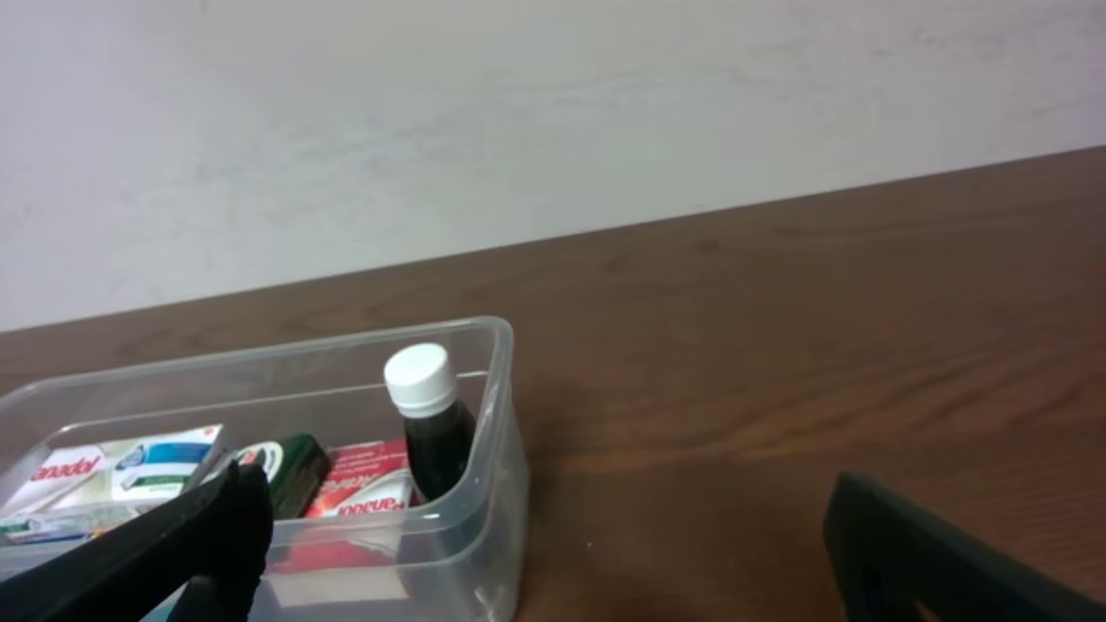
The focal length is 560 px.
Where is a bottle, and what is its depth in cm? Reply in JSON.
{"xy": [439, 424], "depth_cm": 24.4}
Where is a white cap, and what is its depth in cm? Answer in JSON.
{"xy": [420, 379], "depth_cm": 23.6}
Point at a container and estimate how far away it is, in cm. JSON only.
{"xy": [279, 391], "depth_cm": 32.6}
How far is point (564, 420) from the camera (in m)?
0.365
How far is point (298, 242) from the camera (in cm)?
62.5
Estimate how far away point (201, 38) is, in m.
0.519
